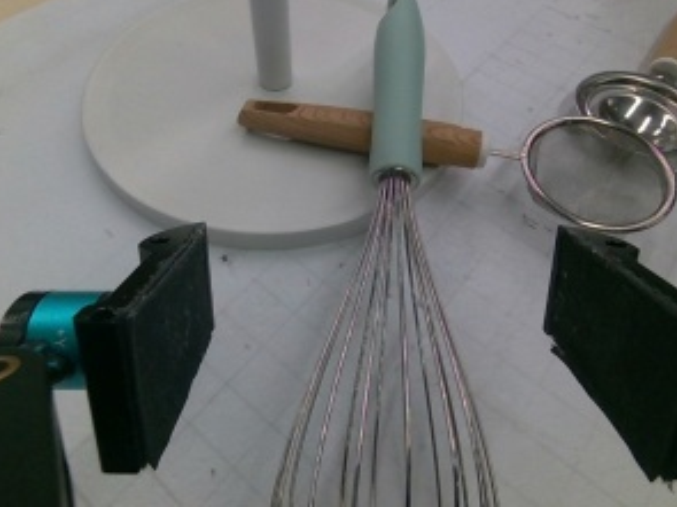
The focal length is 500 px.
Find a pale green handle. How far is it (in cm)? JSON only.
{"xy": [400, 40], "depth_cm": 23.5}
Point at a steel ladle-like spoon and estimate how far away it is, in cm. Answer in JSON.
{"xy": [639, 99], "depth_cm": 27.8}
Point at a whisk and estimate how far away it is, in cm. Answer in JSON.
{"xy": [386, 446], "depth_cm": 18.3}
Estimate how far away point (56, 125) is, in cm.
27.2
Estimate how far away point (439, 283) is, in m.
0.222
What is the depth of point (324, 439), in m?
0.183
